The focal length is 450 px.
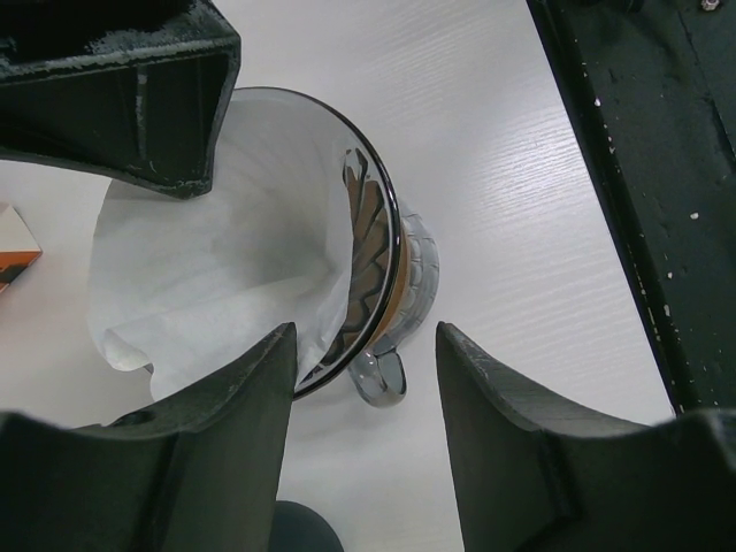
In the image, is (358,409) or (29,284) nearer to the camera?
(358,409)

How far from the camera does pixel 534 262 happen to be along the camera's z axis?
28.7cm

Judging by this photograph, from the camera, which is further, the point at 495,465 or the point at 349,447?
the point at 349,447

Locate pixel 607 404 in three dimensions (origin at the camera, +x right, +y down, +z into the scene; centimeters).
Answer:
(14.3, 7.6, 27.0)

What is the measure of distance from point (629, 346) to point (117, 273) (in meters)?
0.275

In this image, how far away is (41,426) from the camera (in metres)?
0.040

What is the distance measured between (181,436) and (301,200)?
12.5 centimetres

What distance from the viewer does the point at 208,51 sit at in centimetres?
11.7

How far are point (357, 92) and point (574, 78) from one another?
0.147 metres

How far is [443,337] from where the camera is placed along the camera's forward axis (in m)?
0.139

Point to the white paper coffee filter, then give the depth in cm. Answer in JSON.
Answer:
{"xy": [219, 266], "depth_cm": 18.1}

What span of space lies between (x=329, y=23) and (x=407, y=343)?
0.241 meters

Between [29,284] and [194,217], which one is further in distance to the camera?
[29,284]

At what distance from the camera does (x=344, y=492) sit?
0.987 feet

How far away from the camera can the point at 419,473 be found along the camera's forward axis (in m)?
0.291

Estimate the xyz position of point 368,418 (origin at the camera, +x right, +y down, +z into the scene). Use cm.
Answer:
(-0.2, 9.3, 30.1)

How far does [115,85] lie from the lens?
0.114 meters

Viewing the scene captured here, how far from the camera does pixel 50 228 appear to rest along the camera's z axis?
1.226 feet
